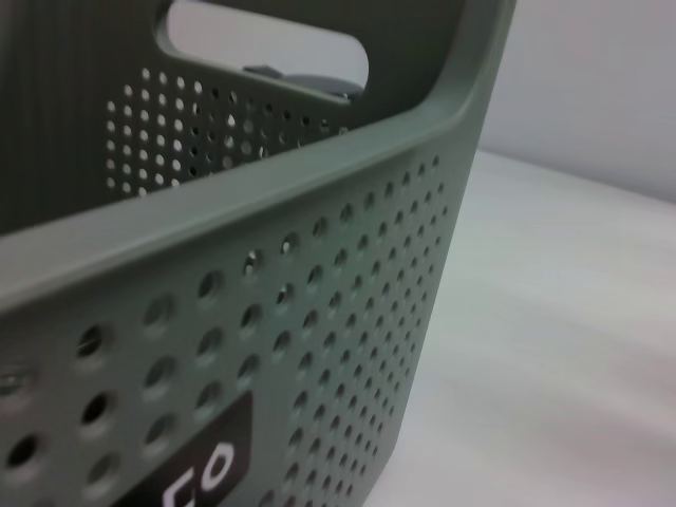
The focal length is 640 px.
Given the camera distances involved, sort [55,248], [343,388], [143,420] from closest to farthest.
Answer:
[55,248]
[143,420]
[343,388]

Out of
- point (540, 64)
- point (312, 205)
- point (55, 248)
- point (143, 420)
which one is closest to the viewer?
point (55, 248)

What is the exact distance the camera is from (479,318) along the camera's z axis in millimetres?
381

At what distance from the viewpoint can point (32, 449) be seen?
0.254 feet

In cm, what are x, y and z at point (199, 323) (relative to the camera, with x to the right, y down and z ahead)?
(-2.0, 1.0, 9.6)

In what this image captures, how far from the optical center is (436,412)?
299 millimetres

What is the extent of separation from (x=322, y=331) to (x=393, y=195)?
3.6 cm

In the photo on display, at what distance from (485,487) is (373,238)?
0.526ft

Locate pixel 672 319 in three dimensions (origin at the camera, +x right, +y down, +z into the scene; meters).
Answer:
(0.216, 0.039, 0.411)

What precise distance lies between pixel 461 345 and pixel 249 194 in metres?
0.28

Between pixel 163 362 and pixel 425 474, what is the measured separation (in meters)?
0.20

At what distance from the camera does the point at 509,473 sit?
27.0cm

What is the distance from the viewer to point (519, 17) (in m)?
0.66

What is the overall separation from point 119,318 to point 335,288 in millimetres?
61

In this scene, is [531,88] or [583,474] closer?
[583,474]

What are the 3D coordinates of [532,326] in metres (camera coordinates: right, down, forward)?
(0.119, 0.041, 0.381)

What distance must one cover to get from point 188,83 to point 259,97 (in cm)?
4.0

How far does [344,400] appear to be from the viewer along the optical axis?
6.51 inches

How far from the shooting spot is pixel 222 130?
30.1 cm

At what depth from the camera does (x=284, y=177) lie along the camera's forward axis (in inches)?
3.69

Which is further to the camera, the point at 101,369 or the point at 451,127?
the point at 451,127

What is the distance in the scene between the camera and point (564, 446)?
0.29 metres

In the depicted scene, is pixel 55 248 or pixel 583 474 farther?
pixel 583 474
